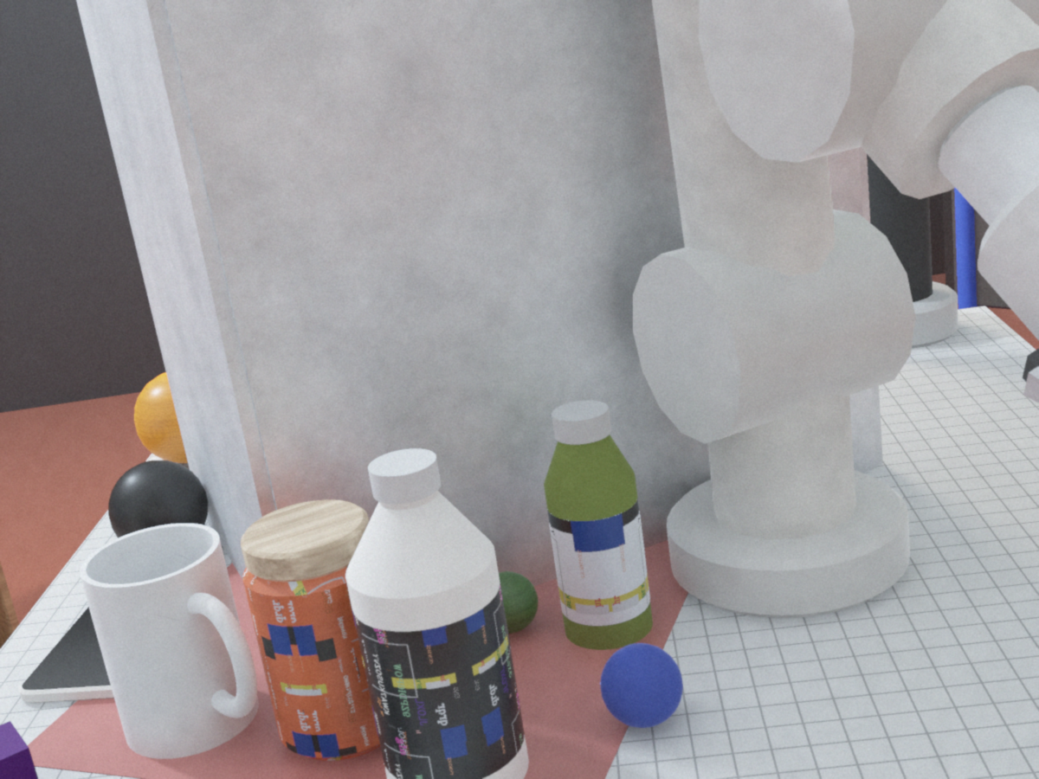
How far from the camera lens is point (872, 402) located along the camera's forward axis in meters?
0.86

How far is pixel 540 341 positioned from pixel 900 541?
0.749 ft

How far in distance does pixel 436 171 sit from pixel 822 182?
202 millimetres

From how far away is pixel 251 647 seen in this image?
759 millimetres

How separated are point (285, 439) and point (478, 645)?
0.611ft

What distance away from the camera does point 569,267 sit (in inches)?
29.09

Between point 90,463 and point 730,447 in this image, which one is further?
point 90,463

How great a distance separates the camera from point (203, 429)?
2.734ft

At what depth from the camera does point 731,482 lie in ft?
2.37

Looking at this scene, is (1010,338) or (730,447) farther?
(1010,338)

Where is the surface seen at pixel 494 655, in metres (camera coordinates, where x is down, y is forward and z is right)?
(0.118, 0.576, -0.011)

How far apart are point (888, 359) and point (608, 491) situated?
169mm

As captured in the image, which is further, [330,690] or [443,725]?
[330,690]

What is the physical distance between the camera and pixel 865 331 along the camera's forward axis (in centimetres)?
68.1

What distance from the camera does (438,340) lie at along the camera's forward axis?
716mm

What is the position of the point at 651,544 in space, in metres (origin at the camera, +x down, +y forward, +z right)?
(0.096, 0.810, 0.082)

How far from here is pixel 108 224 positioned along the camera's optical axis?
390.6cm
